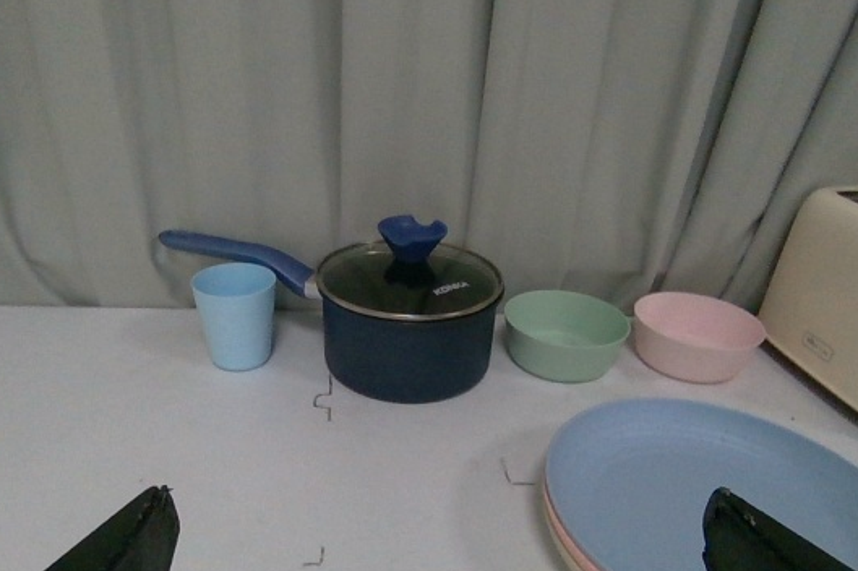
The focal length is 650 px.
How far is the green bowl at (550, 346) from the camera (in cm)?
60.1
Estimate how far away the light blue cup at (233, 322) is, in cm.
62.0
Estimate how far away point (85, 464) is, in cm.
50.0
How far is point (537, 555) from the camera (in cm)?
42.3
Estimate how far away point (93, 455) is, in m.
0.510
